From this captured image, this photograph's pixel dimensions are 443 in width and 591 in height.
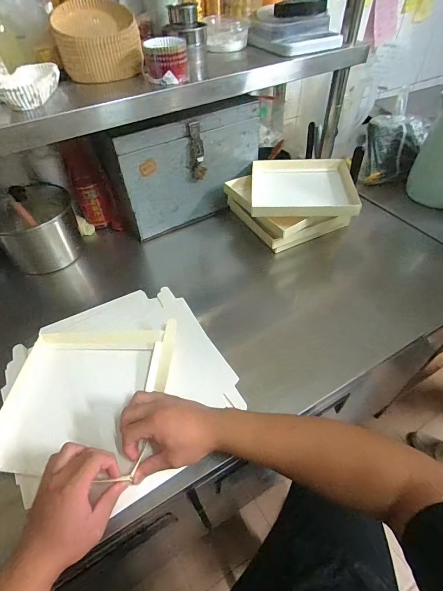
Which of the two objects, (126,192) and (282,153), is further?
(282,153)

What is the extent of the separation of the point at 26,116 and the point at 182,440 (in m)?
0.57

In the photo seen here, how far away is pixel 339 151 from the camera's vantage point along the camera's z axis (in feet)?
3.47

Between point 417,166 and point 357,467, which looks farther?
point 417,166

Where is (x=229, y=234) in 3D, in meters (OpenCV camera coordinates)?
(0.021, -0.174, 0.935)

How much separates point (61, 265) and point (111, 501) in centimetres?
56.7

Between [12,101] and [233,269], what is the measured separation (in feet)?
2.14

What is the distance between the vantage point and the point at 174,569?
91.6 centimetres

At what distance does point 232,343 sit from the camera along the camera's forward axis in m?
1.12

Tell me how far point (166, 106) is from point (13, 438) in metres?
0.64

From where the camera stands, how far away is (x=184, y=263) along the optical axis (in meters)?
1.00

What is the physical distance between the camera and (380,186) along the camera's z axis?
1.00m

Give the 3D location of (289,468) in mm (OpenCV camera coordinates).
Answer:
(84, 215, 384)

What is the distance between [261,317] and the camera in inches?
42.28

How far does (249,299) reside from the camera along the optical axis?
3.462 ft

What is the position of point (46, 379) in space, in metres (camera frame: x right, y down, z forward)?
(-0.293, 0.141, 0.522)

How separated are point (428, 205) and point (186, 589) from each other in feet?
4.22

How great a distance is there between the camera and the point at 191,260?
3.265ft

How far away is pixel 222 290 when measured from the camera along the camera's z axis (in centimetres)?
105.5

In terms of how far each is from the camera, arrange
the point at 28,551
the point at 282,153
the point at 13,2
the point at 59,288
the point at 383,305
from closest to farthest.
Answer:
the point at 28,551 → the point at 13,2 → the point at 59,288 → the point at 282,153 → the point at 383,305

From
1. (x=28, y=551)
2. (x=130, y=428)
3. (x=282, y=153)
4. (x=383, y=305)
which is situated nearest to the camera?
(x=28, y=551)

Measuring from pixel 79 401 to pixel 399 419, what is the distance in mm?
1237

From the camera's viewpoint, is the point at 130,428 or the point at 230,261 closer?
the point at 130,428
